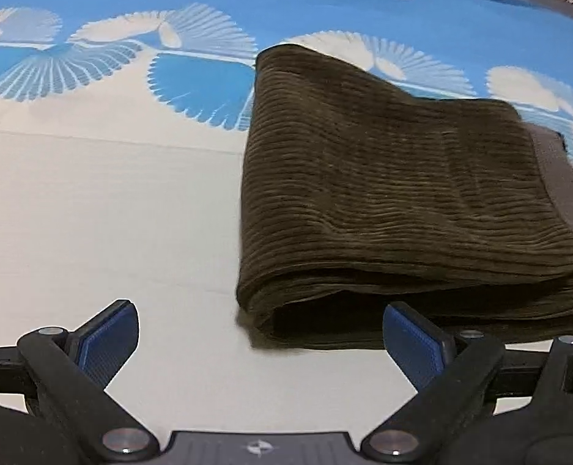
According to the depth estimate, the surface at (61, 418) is 67 mm from the camera.
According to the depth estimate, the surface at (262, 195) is 287 mm from the camera.
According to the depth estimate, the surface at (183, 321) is 282 mm from the camera.
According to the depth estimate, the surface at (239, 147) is 420 mm from the camera.
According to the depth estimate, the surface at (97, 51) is 531 mm from the camera.
